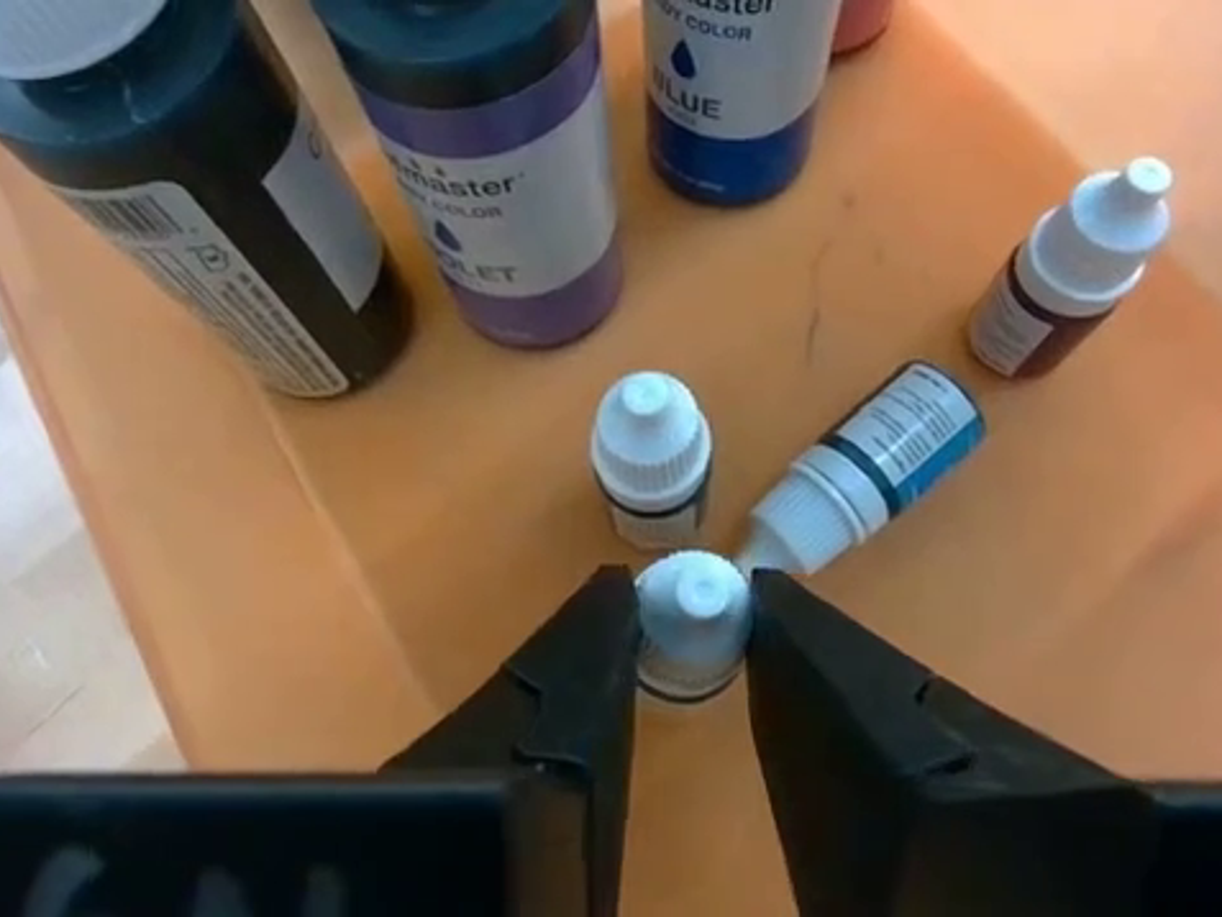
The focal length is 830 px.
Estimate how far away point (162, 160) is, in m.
0.098
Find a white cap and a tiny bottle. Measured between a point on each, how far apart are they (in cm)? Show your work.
White cap: pixel (692, 587), depth ≈ 10.0 cm
Tiny bottle: pixel (654, 436), depth ≈ 11.1 cm
Gap in the image plane ≈ 1.9 cm
Depth gap = 11.1 - 10.0 = 1.1 cm
Distance = √(gap in the image plane² + depth gap²) = √(1.9² + 1.1²) = 2.2 cm
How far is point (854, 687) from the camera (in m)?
0.073
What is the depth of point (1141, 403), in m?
0.155
